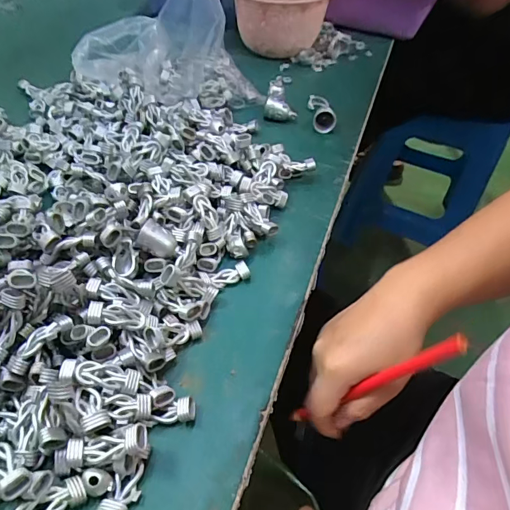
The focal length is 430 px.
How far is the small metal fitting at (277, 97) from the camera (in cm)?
50.6
